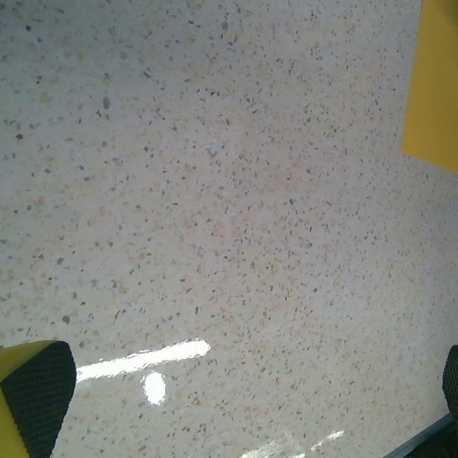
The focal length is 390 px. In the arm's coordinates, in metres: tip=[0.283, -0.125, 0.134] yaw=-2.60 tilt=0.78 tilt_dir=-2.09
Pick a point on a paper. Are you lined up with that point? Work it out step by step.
Paper: pixel (452, 80)
Spot straight below the gripper: (90, 264)
Gap right in the image ≈ 0.365 m
Gap up in the image ≈ 0.141 m
Image right, in the arm's axes = (cos(yaw), sin(yaw)) = (cos(-2.60), sin(-2.60)) = (-0.857, -0.516)
Image up, in the arm's axes = (-sin(yaw), cos(yaw)) = (0.516, -0.857)
Move = gap right · image right + gap up · image up = 0.365 · (-0.857, -0.516) + 0.141 · (0.516, -0.857) = (-0.240, -0.309) m
New position = tip + move = (0.283, -0.125) + (-0.240, -0.309) = (0.043, -0.434) m
Length of the move = √((-0.240)² + (-0.309)²) = 0.391 m
Lined up (within 0.02 m)? 0.391 ≥ 0.02, so no
